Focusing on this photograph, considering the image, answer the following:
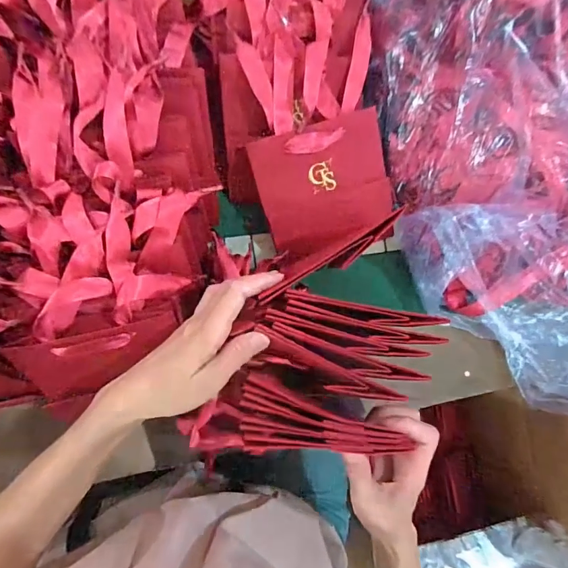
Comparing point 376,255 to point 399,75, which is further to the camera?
point 376,255

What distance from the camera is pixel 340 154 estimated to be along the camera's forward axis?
1.410 feet

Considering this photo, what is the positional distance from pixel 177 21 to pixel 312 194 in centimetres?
20.0

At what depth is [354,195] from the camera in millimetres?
443

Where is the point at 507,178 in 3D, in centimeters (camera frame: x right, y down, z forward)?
(21.6, -9.9, 38.3)

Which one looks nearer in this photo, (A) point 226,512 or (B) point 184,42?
(A) point 226,512

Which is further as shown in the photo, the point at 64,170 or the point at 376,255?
the point at 376,255

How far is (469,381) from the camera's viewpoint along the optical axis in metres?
0.494

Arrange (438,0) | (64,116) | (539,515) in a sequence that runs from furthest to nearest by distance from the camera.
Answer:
(539,515) → (438,0) → (64,116)

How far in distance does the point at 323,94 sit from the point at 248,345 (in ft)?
0.875

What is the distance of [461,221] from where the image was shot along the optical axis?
37.7cm

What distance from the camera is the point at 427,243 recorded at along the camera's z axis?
422 millimetres

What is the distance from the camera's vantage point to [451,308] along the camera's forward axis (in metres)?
0.458

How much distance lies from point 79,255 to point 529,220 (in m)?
0.386

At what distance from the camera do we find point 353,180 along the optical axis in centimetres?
43.9

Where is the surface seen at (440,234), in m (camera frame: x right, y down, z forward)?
(0.153, -0.045, 0.383)

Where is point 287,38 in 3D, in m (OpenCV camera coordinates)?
(0.006, -0.227, 0.402)

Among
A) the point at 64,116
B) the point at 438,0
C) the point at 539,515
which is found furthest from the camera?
the point at 539,515

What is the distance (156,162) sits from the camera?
1.178 ft

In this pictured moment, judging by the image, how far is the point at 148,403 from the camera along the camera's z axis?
11.32 inches

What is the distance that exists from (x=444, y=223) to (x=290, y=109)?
18.9cm

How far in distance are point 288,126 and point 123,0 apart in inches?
6.60

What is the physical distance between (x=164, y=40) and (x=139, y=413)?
1.088ft
